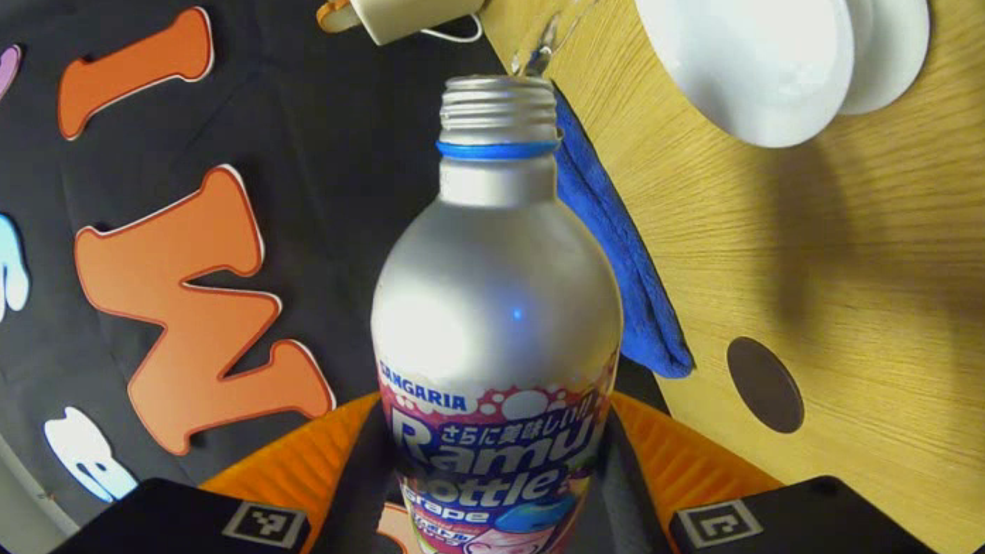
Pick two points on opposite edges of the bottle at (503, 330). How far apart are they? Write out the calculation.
Actual size ≈ 5.6 cm
Edges: (372, 330), (621, 330)
Size in the image = 621 − 372 = 249 px
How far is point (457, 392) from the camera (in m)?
0.09
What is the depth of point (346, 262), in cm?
53.4
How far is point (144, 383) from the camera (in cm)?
41.2
